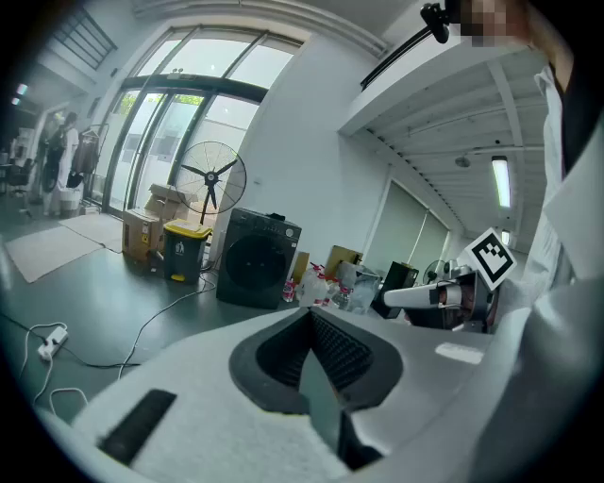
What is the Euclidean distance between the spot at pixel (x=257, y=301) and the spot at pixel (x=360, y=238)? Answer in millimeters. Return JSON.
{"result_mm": 1894}
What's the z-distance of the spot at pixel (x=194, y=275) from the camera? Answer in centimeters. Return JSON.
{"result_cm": 120.0}
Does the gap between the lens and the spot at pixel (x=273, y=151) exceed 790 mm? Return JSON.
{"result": true}
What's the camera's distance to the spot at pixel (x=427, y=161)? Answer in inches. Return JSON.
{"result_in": 72.6}
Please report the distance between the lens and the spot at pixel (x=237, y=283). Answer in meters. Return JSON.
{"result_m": 1.132}
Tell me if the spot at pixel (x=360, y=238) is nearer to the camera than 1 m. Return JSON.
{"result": false}
